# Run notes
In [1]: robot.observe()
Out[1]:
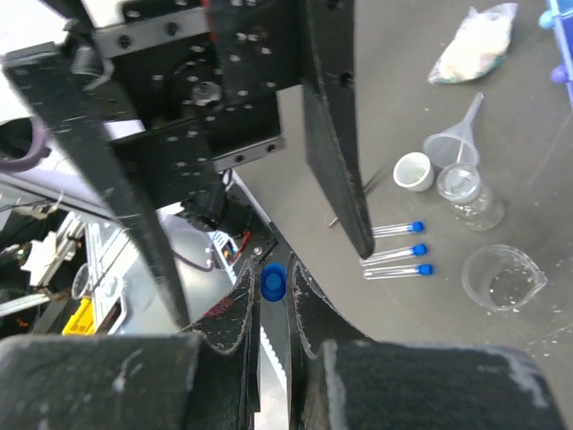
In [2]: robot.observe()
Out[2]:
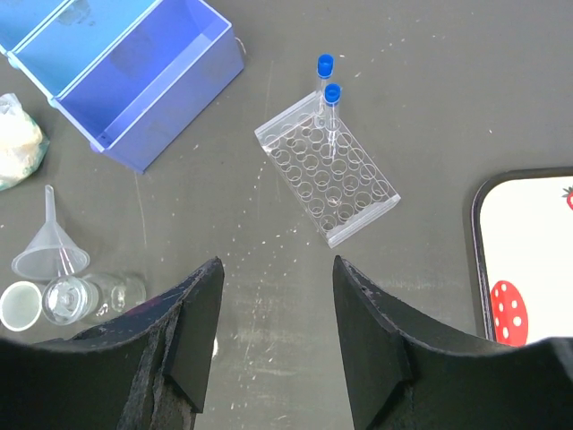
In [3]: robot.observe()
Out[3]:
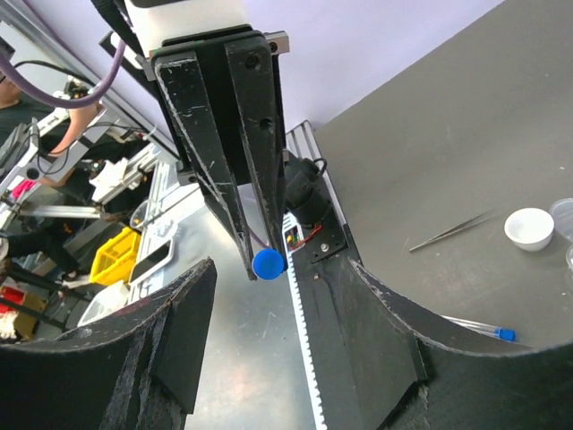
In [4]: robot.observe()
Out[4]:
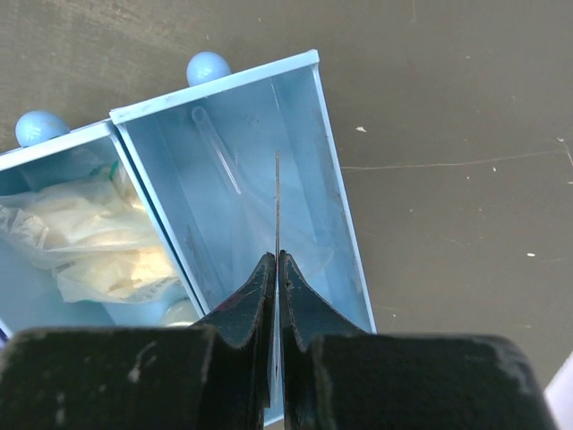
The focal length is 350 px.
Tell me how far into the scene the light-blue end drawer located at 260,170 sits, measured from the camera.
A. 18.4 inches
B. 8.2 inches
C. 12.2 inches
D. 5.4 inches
B. 8.2 inches
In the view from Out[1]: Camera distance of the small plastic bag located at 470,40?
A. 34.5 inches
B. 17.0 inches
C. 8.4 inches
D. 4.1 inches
B. 17.0 inches
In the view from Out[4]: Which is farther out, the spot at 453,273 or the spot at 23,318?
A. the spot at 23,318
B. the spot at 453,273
B. the spot at 453,273
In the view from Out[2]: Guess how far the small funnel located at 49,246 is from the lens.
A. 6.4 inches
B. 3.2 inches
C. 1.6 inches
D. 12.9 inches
D. 12.9 inches
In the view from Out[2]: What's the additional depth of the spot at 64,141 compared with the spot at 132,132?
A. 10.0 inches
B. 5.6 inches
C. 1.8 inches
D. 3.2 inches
D. 3.2 inches
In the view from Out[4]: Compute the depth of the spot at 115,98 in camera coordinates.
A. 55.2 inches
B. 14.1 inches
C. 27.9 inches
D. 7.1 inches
D. 7.1 inches
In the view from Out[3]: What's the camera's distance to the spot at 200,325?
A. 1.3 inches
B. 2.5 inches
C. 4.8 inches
C. 4.8 inches
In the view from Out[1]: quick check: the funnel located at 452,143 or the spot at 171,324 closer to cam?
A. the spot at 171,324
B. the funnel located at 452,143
B. the funnel located at 452,143
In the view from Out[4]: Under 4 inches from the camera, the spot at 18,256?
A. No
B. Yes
A. No
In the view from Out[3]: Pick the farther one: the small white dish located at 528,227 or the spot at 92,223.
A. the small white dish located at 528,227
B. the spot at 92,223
B. the spot at 92,223
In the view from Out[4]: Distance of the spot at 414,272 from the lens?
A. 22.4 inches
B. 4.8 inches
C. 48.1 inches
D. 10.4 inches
D. 10.4 inches
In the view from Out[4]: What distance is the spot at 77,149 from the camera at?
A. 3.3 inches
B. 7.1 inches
B. 7.1 inches
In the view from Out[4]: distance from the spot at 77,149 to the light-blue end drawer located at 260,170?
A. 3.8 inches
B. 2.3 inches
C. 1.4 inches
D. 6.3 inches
A. 3.8 inches
